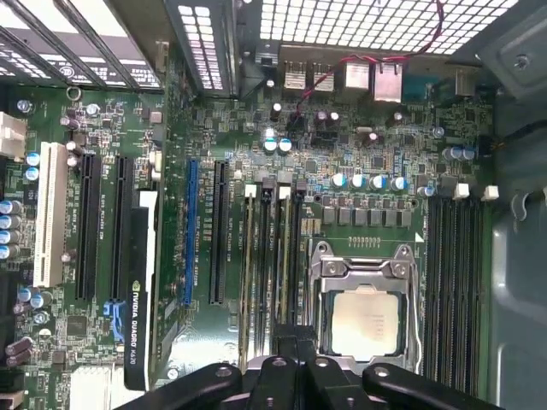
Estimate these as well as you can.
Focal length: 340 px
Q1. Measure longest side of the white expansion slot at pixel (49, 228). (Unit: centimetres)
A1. 8.5 cm

